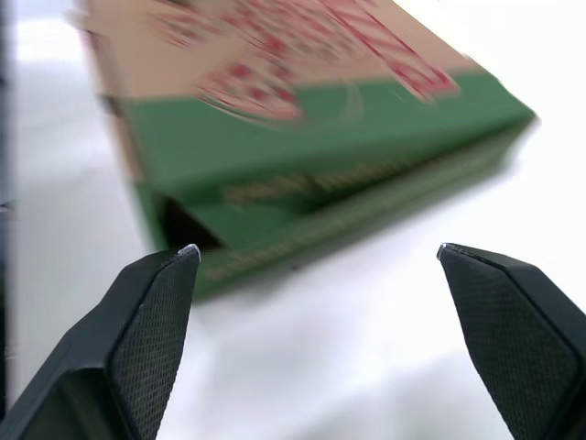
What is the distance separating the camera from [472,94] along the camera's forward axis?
189mm

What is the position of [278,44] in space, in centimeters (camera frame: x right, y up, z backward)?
(-0.8, 8.9, -18.0)

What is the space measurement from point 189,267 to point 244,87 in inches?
3.44

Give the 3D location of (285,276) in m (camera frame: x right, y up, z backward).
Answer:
(-0.005, -0.027, -0.177)

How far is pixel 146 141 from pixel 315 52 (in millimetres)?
106

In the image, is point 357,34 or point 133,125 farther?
point 357,34

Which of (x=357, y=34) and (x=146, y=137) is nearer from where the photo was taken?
(x=146, y=137)

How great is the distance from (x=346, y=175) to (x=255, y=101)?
0.156 ft

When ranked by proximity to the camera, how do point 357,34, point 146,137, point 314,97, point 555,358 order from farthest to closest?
point 357,34
point 314,97
point 146,137
point 555,358

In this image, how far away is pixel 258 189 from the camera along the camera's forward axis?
0.418 feet

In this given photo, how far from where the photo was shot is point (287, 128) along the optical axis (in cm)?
13.7

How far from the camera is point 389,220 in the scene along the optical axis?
19.9 cm

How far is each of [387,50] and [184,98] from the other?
124 millimetres

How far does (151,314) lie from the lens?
0.068 m

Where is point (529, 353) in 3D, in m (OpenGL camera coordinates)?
(0.044, -0.025, -0.067)

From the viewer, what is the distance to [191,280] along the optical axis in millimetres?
95

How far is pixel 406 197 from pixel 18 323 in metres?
0.202

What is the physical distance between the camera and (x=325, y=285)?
6.85 inches

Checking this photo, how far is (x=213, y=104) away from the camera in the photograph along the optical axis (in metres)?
0.137

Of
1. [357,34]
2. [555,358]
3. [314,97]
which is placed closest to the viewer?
[555,358]

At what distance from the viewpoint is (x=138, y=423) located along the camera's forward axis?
0.062 m

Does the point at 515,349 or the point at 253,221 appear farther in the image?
the point at 253,221

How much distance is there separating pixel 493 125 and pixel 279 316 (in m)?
0.142
